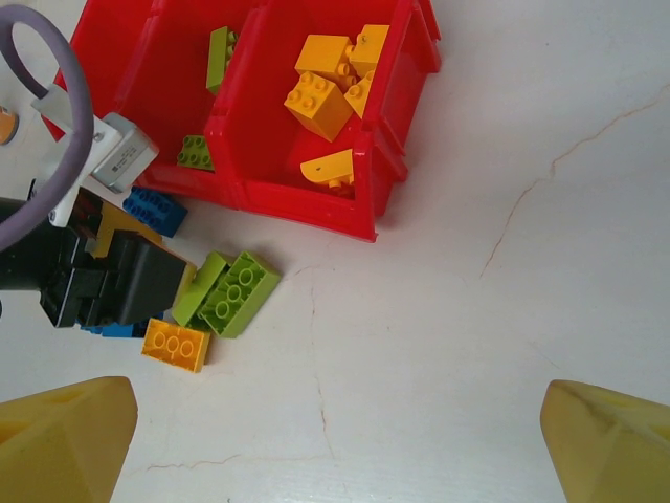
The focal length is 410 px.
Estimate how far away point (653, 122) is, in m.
0.243
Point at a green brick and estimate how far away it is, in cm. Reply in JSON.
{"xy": [245, 287], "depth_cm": 32.0}
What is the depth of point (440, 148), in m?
0.297
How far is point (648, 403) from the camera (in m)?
0.078
